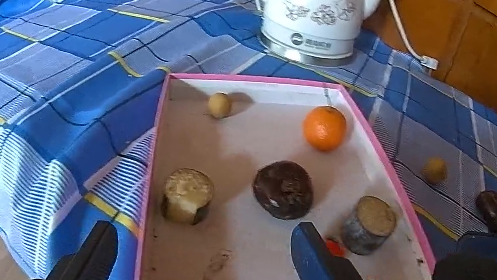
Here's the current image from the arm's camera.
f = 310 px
Find the distance between the orange at (324, 127) and the dark brown fruit at (282, 186). Use m. Digits only. 0.083
How wide does the hand have to open to take the dark brown fruit at (282, 186)? Use m. Digits only. 0.043
